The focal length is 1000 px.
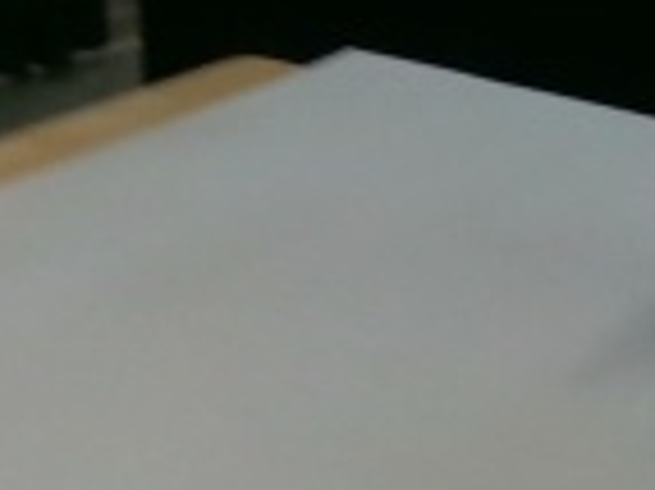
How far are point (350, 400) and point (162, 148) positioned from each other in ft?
0.846

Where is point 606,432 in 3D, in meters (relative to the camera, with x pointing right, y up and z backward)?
(0.098, -0.066, -0.345)

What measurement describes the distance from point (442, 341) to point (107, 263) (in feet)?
0.509

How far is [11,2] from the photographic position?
85.47 inches

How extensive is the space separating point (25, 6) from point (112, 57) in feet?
0.835

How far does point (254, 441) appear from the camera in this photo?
336mm

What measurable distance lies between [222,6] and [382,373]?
0.929 meters

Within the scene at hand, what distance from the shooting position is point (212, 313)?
1.351ft

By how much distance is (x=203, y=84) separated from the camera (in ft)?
2.392

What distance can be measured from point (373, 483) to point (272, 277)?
0.468 feet

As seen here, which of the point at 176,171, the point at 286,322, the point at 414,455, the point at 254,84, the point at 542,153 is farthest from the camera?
the point at 254,84

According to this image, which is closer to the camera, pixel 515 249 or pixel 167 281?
pixel 167 281

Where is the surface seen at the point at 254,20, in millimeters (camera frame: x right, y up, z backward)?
(-86, 260, -1199)

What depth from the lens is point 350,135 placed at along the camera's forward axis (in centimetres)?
59.9

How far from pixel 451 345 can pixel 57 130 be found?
0.346 meters

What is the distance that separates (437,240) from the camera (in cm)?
47.9

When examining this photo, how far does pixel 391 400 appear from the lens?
360 mm

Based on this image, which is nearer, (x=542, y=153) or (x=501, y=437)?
(x=501, y=437)

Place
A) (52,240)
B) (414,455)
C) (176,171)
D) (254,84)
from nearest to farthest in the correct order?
(414,455) → (52,240) → (176,171) → (254,84)

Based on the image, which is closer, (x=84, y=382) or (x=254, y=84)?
(x=84, y=382)

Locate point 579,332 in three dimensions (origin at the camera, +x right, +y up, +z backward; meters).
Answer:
(0.103, -0.036, -0.405)

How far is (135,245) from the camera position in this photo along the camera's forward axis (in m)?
0.463

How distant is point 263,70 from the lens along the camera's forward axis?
0.761 metres
